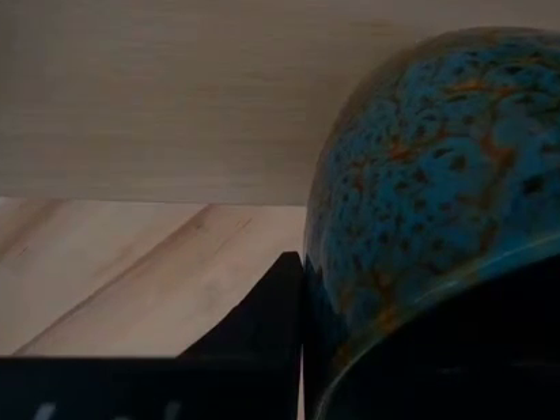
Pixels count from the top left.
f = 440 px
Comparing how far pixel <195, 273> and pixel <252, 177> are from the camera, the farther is pixel <195, 273>.
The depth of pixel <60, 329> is 14.0 in.
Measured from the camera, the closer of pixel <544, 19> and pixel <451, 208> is pixel <451, 208>.
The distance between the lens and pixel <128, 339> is 14.6 in.
